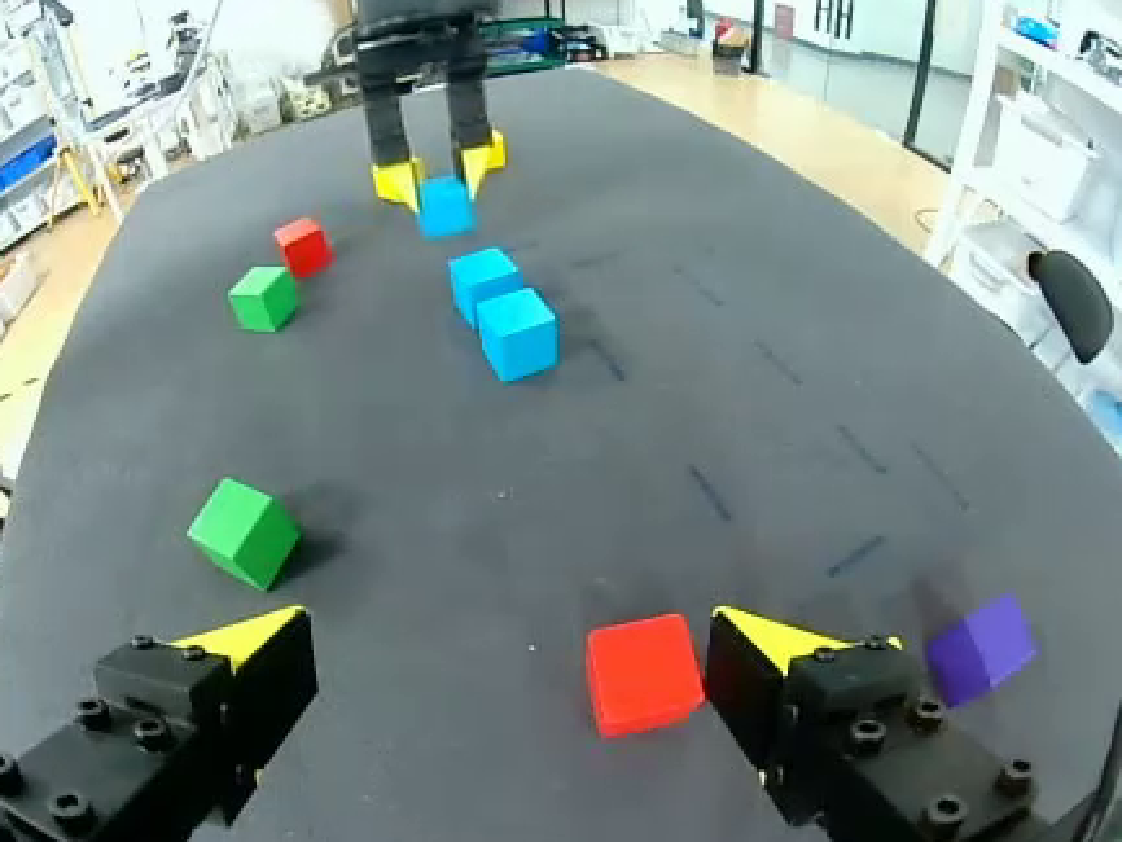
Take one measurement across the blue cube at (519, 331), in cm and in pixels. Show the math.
Physical size ≈ 4.1 cm
Endpoints: (508, 293), (531, 373)
Size in pixels = √((531 − 508)² + (373 − 293)²) = 83 px
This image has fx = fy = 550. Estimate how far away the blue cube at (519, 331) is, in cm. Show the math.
Distance = focal length × physical size / size in pixels = 550 × 4.1 / 83 = 27.2 cm
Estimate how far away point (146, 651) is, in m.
0.065
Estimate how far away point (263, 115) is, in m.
2.972
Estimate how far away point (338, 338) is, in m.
0.301
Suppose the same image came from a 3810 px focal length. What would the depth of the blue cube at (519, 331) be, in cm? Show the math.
Distance = focal length × physical size / size in pixels = 3810 × 4.1 / 83 = 188.2 cm
